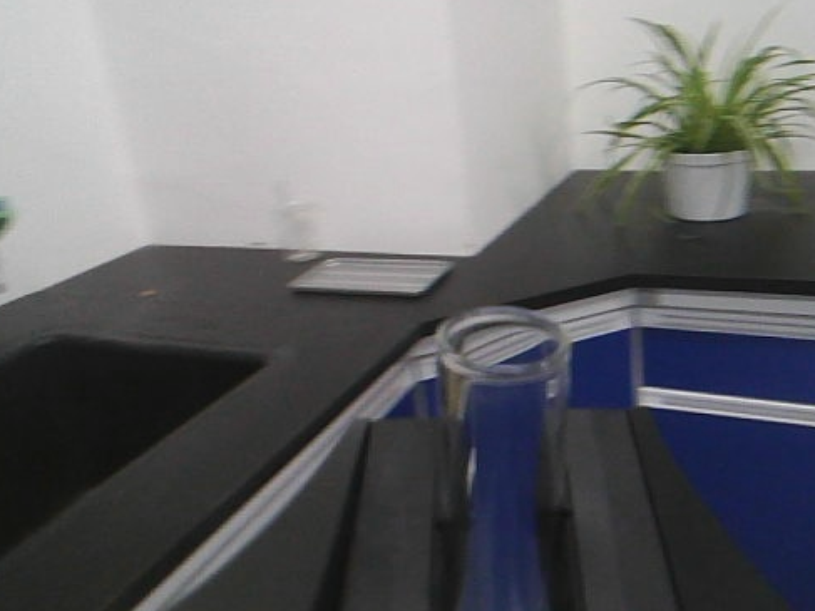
0.2 feet wide hole, the white plant pot at [708, 186] pass or not
a: Yes b: No
b
